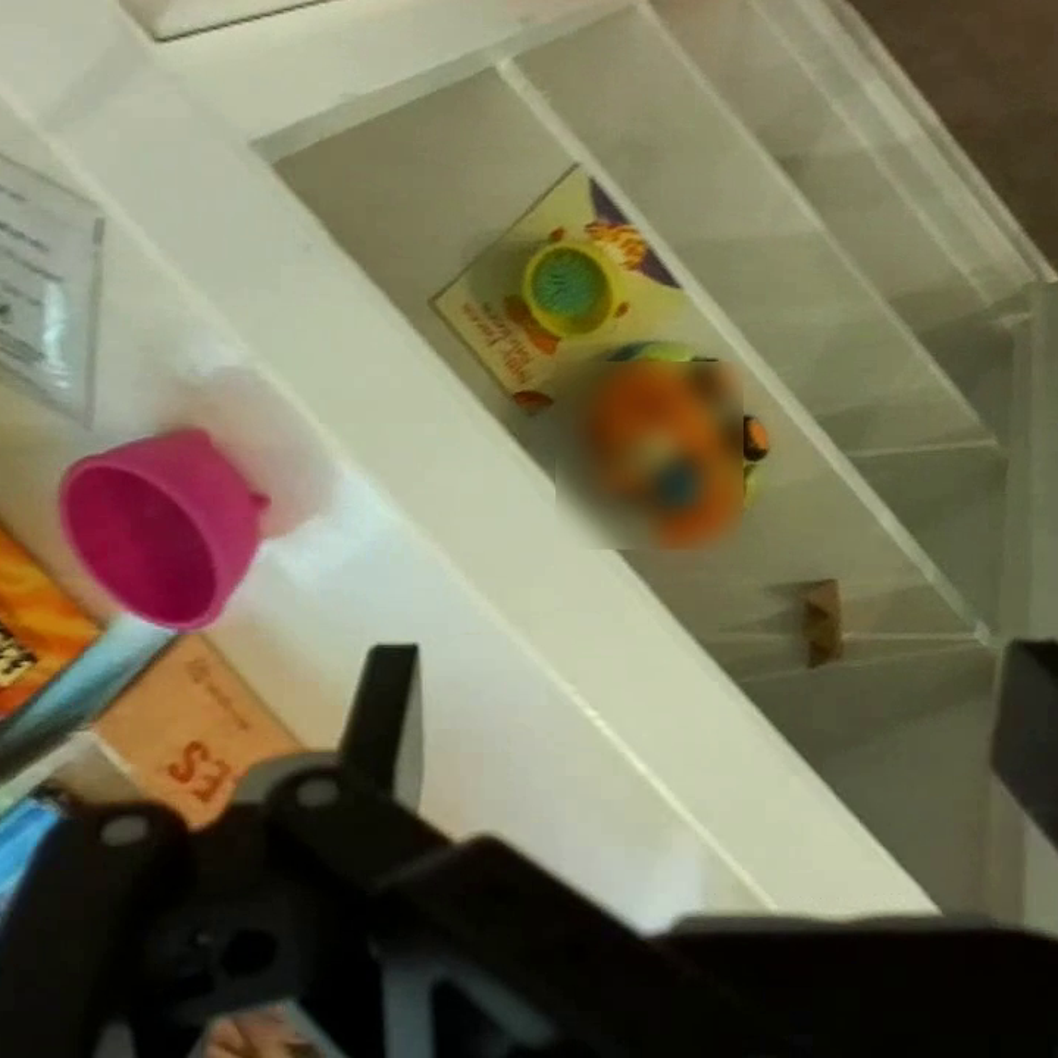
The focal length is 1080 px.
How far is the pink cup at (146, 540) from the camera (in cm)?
34.4
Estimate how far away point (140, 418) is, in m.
0.337
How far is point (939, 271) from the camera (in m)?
1.075
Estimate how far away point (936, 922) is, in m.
0.099
